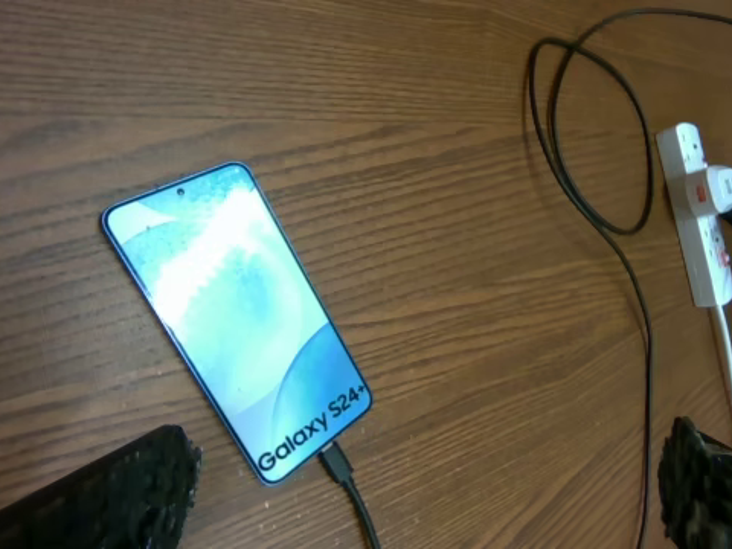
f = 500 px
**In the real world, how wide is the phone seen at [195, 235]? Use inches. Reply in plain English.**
Side to side, the width of the phone seen at [195, 235] is about 2.9 inches.

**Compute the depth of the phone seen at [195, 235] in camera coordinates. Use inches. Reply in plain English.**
The phone seen at [195, 235] appears at a camera distance of 9.7 inches.

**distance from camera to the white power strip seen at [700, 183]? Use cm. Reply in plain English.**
The range from the camera to the white power strip seen at [700, 183] is 51.8 centimetres.

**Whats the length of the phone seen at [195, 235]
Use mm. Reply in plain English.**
The estimate for the length of the phone seen at [195, 235] is 157 millimetres.

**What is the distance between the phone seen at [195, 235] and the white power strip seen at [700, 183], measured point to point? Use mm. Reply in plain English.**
A straight line from the phone seen at [195, 235] to the white power strip seen at [700, 183] would be 490 millimetres long.

